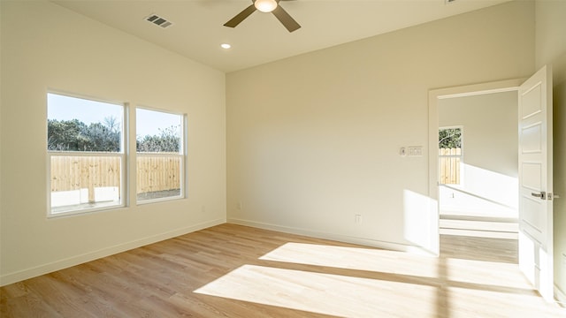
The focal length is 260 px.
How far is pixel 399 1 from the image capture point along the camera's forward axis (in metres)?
3.01

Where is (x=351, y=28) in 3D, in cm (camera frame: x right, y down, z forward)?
(95, -182, 363)

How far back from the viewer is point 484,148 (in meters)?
6.47

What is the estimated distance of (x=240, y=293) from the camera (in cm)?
246

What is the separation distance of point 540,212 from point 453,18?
2486mm

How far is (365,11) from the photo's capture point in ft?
10.5

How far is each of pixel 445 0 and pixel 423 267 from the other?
10.2 feet

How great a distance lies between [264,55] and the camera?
454 centimetres

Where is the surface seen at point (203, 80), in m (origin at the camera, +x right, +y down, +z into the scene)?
(-1.50, -1.49, 4.95)

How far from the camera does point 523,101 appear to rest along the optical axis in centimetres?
284

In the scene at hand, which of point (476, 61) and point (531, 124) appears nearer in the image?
point (531, 124)

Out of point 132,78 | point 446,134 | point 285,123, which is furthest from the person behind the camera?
point 446,134

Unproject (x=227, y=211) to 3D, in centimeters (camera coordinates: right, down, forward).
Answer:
(-114, 109, 540)

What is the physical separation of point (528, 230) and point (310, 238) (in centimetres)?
265

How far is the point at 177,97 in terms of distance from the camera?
4.45m

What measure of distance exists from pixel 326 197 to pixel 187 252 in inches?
88.0

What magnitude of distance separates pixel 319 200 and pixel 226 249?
1.65 metres

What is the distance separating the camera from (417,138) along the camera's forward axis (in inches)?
140

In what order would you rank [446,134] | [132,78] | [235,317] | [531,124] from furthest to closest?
[446,134]
[132,78]
[531,124]
[235,317]

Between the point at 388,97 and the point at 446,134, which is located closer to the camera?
the point at 388,97

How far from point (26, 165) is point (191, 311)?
241cm

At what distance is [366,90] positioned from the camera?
3.93 meters
